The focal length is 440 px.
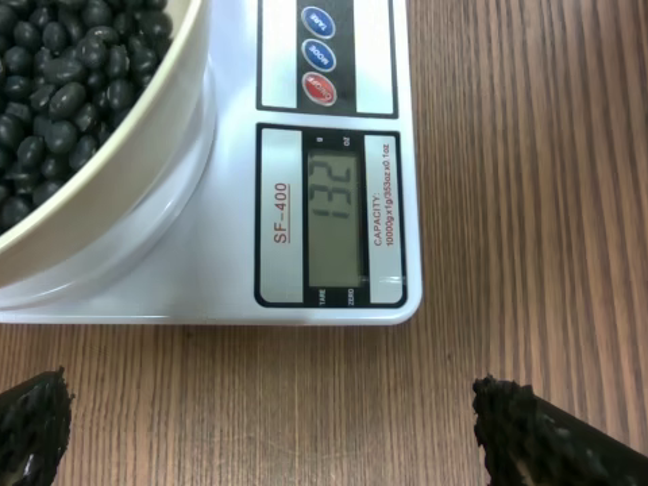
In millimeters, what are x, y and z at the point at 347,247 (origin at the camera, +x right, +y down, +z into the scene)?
(8, 2, 161)

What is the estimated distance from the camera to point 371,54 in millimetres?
177

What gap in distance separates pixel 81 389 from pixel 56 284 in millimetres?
53

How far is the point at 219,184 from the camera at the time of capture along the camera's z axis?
155mm

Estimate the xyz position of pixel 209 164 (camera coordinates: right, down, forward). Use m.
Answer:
(-0.041, -0.029, 0.156)

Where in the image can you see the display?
(336, 218)

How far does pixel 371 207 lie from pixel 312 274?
0.03 m

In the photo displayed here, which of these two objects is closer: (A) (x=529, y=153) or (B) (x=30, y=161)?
(B) (x=30, y=161)

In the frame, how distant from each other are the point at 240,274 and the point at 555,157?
5.69 inches

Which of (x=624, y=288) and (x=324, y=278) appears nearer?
(x=324, y=278)

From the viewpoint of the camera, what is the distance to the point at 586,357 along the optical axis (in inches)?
7.23

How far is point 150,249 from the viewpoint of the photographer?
0.483 ft

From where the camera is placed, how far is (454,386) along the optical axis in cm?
17.6

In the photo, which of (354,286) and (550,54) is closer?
(354,286)

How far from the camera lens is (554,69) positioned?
205 millimetres

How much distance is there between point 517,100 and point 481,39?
32 mm

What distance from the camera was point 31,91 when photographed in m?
0.12

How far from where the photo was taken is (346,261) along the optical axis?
160 millimetres
